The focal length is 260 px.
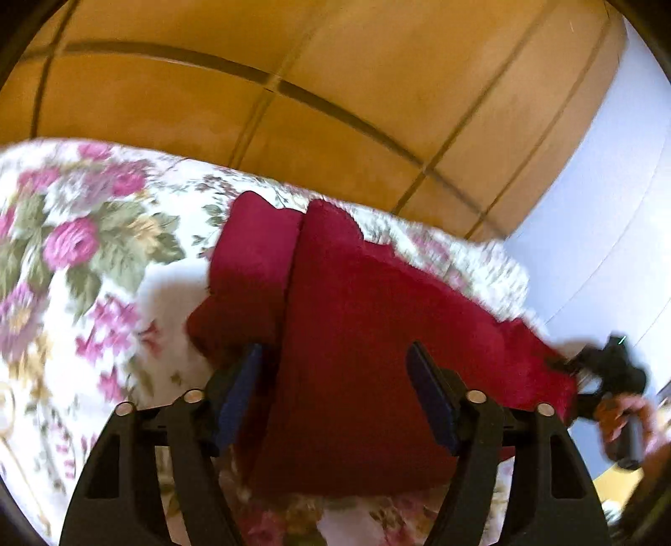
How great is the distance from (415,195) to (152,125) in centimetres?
55.9

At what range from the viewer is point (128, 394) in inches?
3.59

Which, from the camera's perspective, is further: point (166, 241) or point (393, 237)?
point (393, 237)

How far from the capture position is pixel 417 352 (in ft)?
0.339

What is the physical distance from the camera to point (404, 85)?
34.7 cm

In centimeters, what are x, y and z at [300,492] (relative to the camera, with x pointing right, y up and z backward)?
(-1.8, -11.0, -10.1)

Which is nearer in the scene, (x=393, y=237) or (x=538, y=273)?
(x=393, y=237)

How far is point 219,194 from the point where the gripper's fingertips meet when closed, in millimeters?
213

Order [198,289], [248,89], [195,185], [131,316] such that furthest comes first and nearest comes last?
[248,89] > [195,185] > [198,289] > [131,316]

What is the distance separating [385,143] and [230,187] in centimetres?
31.5

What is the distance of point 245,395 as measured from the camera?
0.290 ft

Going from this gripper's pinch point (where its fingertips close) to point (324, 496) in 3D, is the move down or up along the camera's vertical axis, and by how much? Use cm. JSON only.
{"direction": "down", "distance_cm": 8.1}

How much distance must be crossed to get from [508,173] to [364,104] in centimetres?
58.6

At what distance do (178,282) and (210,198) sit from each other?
0.383 ft

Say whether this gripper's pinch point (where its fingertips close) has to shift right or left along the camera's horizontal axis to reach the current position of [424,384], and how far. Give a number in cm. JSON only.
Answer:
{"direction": "right", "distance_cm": 3.6}

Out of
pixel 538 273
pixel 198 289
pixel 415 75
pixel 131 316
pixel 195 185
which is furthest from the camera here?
pixel 538 273

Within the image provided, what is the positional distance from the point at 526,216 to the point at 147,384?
1.335 m

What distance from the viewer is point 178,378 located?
0.381ft

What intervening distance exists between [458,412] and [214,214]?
240 mm

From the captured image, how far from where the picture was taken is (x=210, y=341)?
133mm

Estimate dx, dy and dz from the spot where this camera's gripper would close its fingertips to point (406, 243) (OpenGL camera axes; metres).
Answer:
(0.126, 0.103, -0.312)

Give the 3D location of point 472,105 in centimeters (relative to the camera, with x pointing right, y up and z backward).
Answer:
(30.1, 38.8, -41.2)

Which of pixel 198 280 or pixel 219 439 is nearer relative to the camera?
pixel 219 439

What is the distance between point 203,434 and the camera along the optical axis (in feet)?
0.191

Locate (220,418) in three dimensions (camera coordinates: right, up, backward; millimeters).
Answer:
(-35, -41, -65)

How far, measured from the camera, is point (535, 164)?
2.155 feet

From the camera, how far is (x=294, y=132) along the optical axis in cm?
36.1
